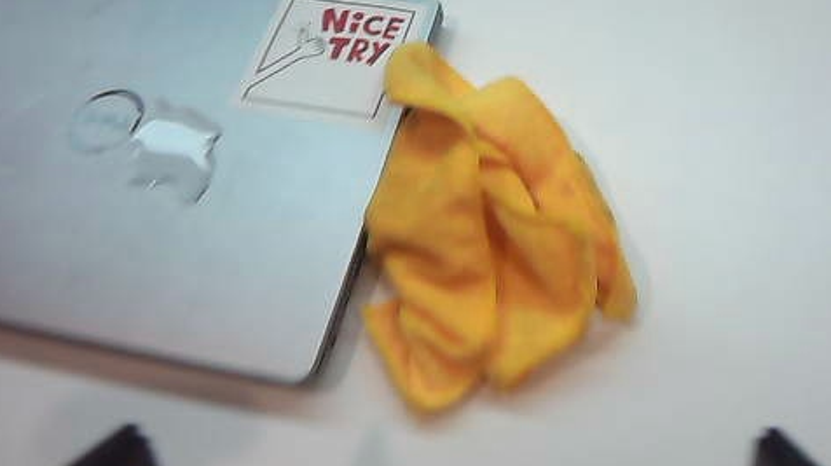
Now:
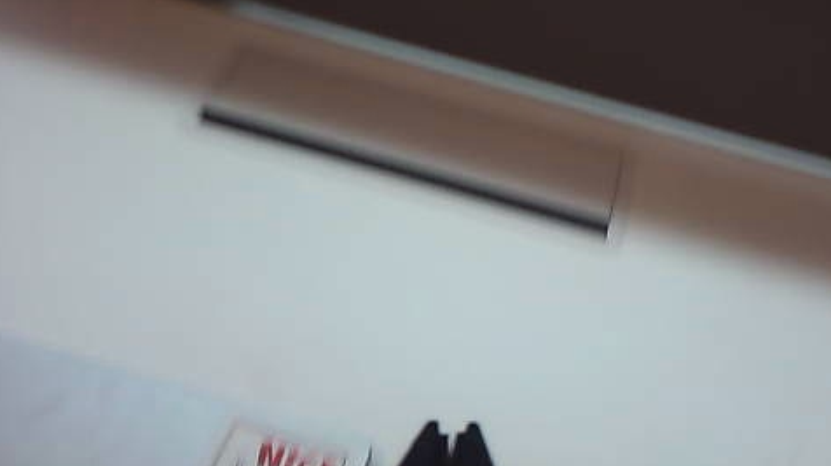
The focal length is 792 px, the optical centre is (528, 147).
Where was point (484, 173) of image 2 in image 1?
out of view
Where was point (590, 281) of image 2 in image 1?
out of view
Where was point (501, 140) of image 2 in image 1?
out of view
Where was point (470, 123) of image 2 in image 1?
out of view
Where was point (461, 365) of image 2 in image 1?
out of view
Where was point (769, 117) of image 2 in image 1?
out of view
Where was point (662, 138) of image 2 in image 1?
out of view
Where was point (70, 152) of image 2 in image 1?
out of view
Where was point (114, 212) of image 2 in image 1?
out of view
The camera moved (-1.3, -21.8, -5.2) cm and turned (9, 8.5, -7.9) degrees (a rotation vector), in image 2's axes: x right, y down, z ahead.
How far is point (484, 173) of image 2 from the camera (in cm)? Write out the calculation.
Match in image 1: out of view, so can't triangulate
Depth ≈ 70.2 cm
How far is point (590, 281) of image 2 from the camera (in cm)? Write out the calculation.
Match in image 1: out of view, so can't triangulate
Depth ≈ 64.3 cm
